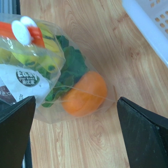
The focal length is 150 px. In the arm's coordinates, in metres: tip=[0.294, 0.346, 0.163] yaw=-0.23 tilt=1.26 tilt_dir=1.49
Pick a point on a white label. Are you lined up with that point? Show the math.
White label: at (28, 77)
Where the gripper would land if lowered straight down: (110, 117)
Offset right in the image ≈ -0.046 m
Offset up in the image ≈ 0.026 m
Image right, in the arm's axes = (cos(yaw), sin(yaw)) = (cos(-0.23), sin(-0.23)) = (0.974, -0.228)
Image up, in the arm's axes = (-sin(yaw), cos(yaw)) = (0.228, 0.974)
Move = offset right * image right + offset up * image up = -0.046 * (0.974, -0.228) + 0.026 * (0.228, 0.974) = (-0.039, 0.036) m
Goal = tip + move = (0.294, 0.346) + (-0.039, 0.036) = (0.255, 0.382) m
Length of the move = sqrt((-0.039)^2 + 0.036^2) = 0.053 m
Lined up (within 0.02 m)? 0.053 >= 0.02, so no
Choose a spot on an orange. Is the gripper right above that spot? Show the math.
Orange: at (86, 93)
Where the gripper would land if lowered straight down: (110, 117)
Offset right in the image ≈ -0.016 m
Offset up in the image ≈ 0.027 m
Image right, in the arm's axes = (cos(yaw), sin(yaw)) = (cos(-0.23), sin(-0.23)) = (0.974, -0.228)
Image up, in the arm's axes = (-sin(yaw), cos(yaw)) = (0.228, 0.974)
Move = offset right * image right + offset up * image up = -0.016 * (0.974, -0.228) + 0.027 * (0.228, 0.974) = (-0.009, 0.030) m
Goal = tip + move = (0.294, 0.346) + (-0.009, 0.030) = (0.285, 0.376) m
Length of the move = sqrt((-0.009)^2 + 0.030^2) = 0.031 m
Lined up (within 0.02 m)? 0.031 >= 0.02, so no
